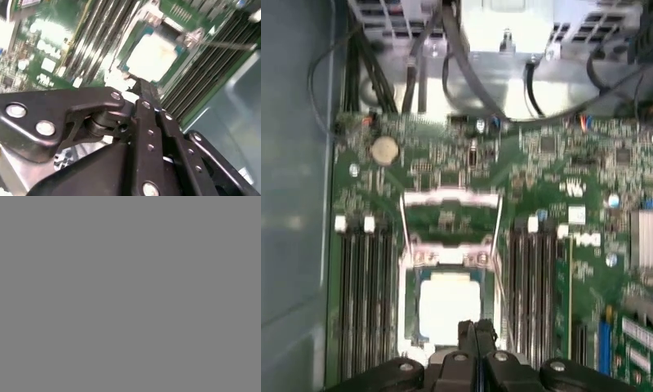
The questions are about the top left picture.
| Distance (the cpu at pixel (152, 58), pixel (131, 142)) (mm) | 148 |
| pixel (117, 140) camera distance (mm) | 115 |
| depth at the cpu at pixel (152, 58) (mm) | 220 |
